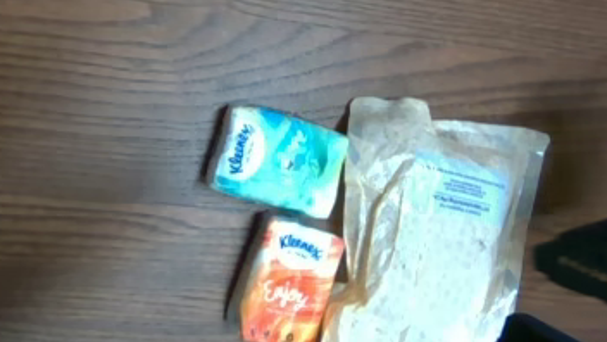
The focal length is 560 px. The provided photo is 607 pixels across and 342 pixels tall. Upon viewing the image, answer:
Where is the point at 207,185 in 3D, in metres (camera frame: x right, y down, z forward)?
(-0.060, 0.009, 0.345)

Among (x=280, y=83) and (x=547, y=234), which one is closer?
(x=280, y=83)

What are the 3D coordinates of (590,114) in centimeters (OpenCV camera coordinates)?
(20.7, -4.2, 43.8)

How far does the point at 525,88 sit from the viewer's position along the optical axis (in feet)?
1.371

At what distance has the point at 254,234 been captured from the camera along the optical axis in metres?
0.356

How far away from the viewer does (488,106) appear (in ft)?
1.340

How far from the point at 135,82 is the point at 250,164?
0.086 meters

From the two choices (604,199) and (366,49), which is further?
(604,199)

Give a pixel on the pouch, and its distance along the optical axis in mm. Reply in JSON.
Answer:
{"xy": [421, 278], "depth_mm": 355}

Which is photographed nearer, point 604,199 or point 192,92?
point 192,92

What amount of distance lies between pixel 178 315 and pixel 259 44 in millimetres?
176

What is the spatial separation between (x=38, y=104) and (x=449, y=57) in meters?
0.270

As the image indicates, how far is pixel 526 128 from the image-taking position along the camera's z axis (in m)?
0.406

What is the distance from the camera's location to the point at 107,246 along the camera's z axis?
0.326 metres

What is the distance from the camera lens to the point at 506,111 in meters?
0.413

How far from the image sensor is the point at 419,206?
0.348 meters

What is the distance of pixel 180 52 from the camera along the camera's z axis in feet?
1.096

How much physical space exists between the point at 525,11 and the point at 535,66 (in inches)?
1.57
